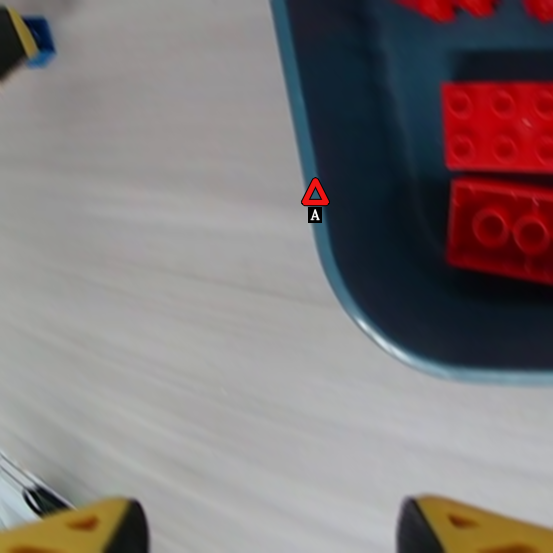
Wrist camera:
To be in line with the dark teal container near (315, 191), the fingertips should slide 0.9 centimetres right.
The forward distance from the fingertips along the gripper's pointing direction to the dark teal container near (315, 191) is 9.9 centimetres.
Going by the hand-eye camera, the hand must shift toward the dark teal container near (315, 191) up.
